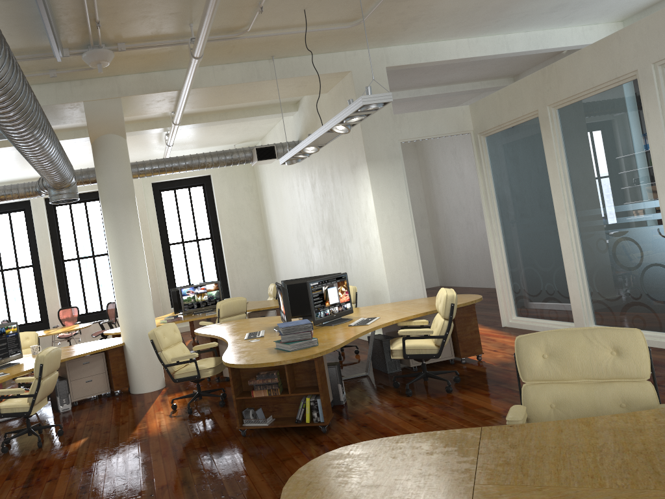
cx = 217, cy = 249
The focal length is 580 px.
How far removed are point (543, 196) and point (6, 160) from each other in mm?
9778

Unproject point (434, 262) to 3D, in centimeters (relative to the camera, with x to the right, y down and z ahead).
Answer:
(602, 35, 1600)

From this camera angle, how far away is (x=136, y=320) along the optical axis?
26.8 feet

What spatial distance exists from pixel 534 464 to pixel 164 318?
839 cm

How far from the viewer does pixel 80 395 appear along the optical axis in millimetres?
8052

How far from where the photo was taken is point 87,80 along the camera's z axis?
26.0 ft

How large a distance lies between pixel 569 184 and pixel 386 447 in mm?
6085

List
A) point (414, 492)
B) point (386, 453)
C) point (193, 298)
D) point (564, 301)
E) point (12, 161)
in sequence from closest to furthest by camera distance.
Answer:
point (414, 492) < point (386, 453) < point (564, 301) < point (193, 298) < point (12, 161)

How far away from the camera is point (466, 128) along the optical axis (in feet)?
28.7

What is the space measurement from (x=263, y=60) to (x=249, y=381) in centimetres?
496

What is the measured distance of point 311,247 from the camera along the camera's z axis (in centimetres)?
1164

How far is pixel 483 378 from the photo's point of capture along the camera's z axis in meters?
6.12

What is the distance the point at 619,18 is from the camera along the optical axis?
9.07 metres

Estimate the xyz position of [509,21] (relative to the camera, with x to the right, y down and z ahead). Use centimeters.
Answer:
(425, -331, 838)

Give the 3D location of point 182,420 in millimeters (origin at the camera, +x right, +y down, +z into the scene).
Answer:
(-385, 1895, 6402)

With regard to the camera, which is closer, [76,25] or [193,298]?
[76,25]

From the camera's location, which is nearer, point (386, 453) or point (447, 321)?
point (386, 453)

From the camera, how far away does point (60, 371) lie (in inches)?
326

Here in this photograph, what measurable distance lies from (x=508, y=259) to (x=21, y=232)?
639 inches

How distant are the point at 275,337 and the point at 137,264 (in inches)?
105

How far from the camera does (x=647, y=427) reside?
235 centimetres

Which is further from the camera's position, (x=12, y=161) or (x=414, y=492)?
(x=12, y=161)

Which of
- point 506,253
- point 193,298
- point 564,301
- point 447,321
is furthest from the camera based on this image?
point 193,298
